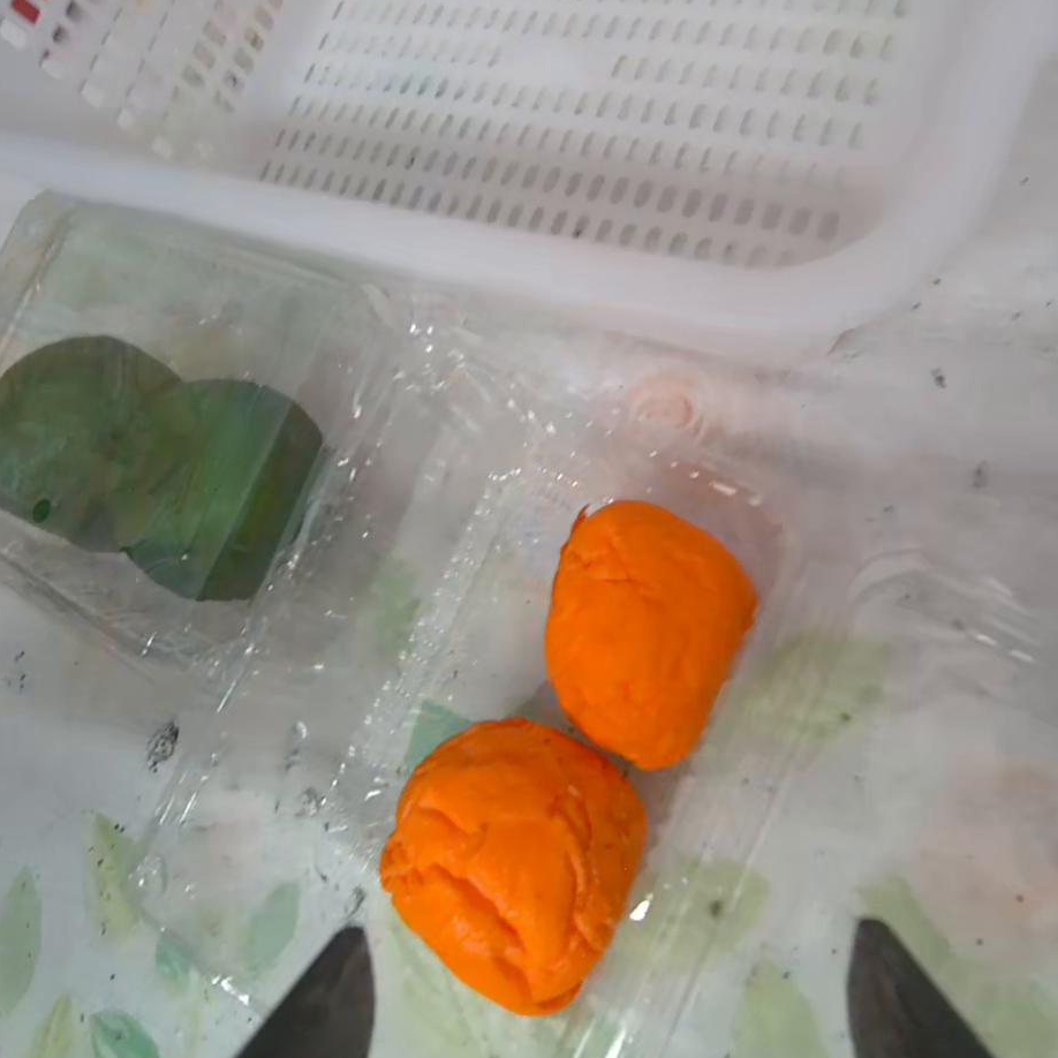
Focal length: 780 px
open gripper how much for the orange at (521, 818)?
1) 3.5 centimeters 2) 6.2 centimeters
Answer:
2
